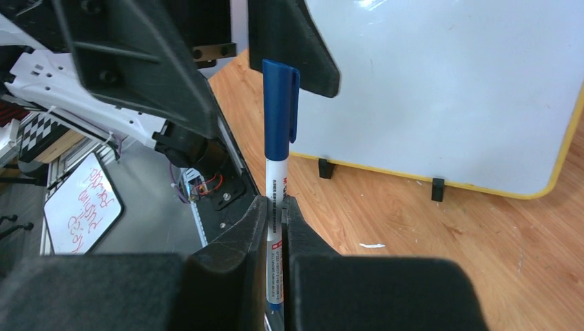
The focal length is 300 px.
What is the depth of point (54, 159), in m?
0.912
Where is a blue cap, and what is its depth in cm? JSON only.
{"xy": [280, 74], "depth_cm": 11.2}
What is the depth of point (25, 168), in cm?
90.3
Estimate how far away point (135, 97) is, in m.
0.136
